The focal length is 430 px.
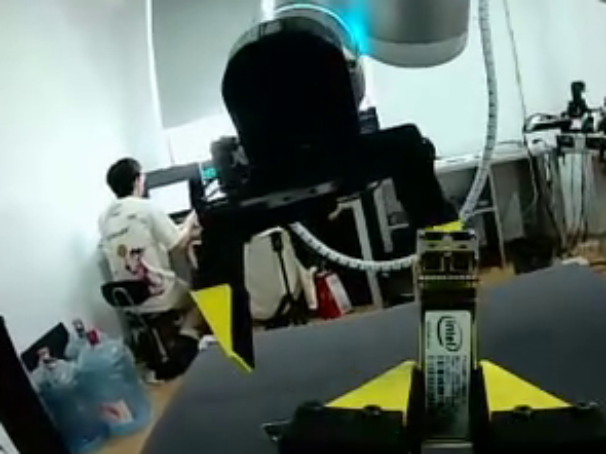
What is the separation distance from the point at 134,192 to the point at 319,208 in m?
2.311

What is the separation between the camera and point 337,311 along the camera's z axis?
7.819 feet

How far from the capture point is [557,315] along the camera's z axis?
19.85 inches

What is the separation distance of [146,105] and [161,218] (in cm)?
142.0

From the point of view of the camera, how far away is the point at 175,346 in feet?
7.723

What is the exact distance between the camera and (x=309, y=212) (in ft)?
0.793

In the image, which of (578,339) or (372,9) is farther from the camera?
(578,339)

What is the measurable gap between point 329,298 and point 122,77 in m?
2.494

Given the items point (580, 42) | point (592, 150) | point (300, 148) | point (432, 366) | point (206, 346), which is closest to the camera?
point (432, 366)

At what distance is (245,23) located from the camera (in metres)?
2.980

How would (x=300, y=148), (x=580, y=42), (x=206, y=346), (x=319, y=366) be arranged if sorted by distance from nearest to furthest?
(x=300, y=148) → (x=319, y=366) → (x=206, y=346) → (x=580, y=42)

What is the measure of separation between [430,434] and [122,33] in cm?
384.1

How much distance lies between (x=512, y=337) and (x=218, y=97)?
3.016m

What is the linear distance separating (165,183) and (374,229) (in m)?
1.614

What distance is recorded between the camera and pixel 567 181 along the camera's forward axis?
2.419 m

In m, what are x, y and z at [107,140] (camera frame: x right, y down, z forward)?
(-1.551, -0.607, 3.063)

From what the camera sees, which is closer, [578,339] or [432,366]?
[432,366]

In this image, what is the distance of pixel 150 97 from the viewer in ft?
10.652

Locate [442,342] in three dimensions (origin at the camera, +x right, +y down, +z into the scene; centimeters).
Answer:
(3.1, 2.7, 9.4)

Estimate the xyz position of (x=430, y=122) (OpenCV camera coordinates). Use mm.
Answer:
(871, -737, 2864)

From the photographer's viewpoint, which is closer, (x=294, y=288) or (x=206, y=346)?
(x=206, y=346)

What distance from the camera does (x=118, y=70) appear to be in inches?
126.07

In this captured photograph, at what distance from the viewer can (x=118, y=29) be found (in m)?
3.175
